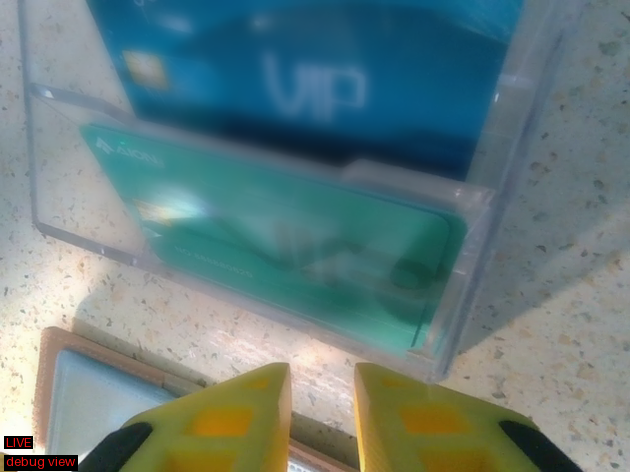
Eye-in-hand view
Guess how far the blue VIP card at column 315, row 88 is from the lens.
7.1 cm
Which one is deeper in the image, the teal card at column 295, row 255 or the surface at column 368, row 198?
The teal card at column 295, row 255
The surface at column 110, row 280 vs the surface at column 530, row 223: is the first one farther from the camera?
Yes
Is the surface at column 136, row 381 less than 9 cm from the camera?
No
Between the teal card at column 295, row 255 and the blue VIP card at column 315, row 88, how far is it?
3.7 cm
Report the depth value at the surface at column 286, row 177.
7.1 cm
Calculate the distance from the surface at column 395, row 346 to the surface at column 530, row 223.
4.8 cm
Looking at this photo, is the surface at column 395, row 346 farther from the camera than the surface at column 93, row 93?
No
